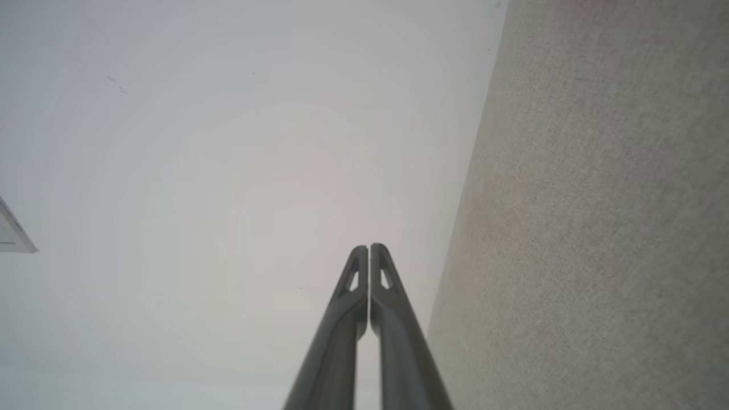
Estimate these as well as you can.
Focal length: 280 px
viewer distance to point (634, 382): 0.138 meters
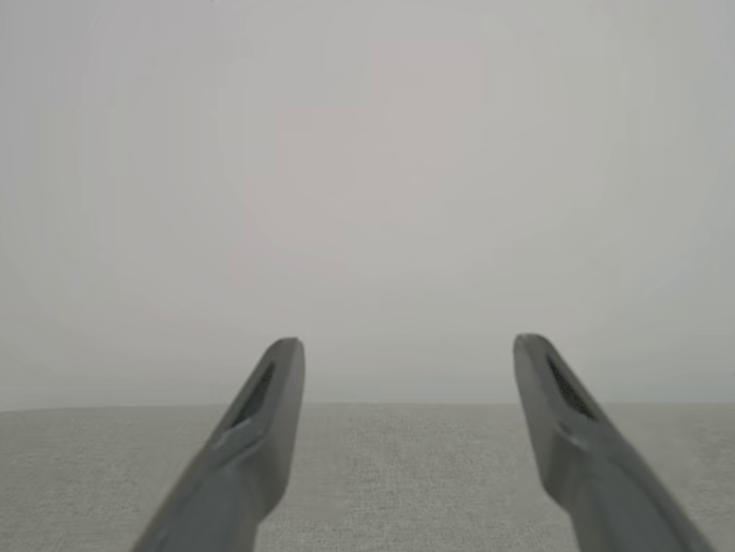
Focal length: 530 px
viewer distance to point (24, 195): 0.525 meters
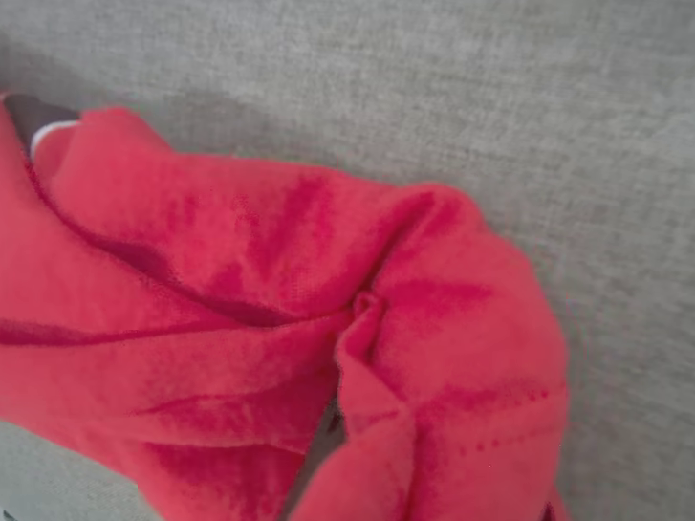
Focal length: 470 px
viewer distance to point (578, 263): 0.078 meters
